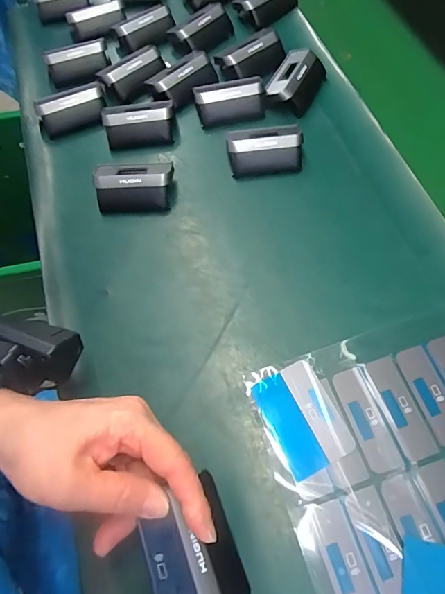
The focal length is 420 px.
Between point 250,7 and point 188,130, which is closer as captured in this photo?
point 188,130

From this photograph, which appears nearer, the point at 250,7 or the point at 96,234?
the point at 96,234

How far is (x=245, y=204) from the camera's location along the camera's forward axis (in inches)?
15.48

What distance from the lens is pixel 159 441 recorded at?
9.35 inches

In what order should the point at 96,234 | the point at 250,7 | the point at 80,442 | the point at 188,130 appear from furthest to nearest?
the point at 250,7 → the point at 188,130 → the point at 96,234 → the point at 80,442

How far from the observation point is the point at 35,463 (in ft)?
0.73

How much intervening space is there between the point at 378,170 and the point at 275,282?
15.8 cm

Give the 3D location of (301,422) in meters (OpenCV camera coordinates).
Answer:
(0.058, 0.090, 0.317)

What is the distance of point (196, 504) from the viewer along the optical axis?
23.1 centimetres

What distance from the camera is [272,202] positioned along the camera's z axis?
0.39m

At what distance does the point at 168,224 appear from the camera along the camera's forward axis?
38.5cm

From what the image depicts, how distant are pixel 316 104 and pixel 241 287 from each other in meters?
0.22

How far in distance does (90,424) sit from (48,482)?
0.03 m

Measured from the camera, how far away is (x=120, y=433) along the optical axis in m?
0.23

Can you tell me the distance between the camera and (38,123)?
0.43 m

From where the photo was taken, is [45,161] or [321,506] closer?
[321,506]

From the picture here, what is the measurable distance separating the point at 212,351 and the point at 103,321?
0.09 m

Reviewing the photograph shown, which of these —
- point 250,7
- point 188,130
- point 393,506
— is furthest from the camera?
point 250,7

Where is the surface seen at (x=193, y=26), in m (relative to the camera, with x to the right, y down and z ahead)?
(-0.034, -0.317, 0.458)

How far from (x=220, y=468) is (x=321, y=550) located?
0.08 meters

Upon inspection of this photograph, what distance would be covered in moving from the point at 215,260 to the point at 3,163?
1.928ft

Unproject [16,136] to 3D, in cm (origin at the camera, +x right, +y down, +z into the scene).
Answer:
(-35.9, -28.1, 69.6)

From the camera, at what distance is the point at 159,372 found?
13.34 inches
